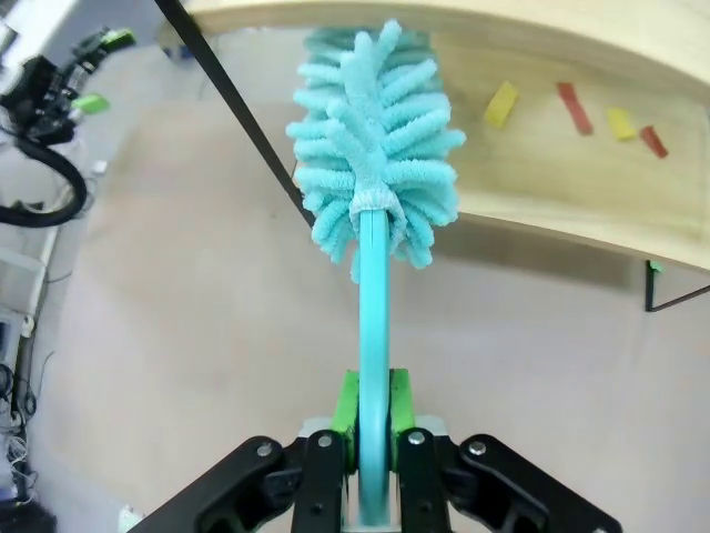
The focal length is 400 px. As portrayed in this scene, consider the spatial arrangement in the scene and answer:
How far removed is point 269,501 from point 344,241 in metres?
0.093

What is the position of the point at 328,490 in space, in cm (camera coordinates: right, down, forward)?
(-0.6, 5.2, 8.7)

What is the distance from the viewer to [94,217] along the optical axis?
53.3cm

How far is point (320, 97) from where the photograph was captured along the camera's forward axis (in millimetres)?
135

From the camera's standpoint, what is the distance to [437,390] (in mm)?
411

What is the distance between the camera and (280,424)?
0.425 m

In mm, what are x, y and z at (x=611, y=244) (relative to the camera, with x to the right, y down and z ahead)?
(199, -24, 263)

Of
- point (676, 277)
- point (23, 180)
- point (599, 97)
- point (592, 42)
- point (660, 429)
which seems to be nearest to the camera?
point (592, 42)

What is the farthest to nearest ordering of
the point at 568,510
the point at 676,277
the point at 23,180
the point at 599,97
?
1. the point at 23,180
2. the point at 676,277
3. the point at 599,97
4. the point at 568,510

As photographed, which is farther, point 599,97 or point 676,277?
point 676,277

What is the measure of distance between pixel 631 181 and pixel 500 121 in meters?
0.124

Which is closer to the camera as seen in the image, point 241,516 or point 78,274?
point 241,516

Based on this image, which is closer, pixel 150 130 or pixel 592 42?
pixel 592 42

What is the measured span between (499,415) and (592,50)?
0.372 meters

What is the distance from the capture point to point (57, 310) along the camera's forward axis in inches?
59.43

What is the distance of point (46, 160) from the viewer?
0.335 m

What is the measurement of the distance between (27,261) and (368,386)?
2.032 metres

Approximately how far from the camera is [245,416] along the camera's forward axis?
433mm

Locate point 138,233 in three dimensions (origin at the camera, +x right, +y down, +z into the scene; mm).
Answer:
(-306, -59, 512)

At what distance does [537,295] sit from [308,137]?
366mm

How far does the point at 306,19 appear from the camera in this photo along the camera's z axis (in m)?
0.138

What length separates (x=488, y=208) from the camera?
282mm

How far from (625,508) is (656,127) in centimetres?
42.3
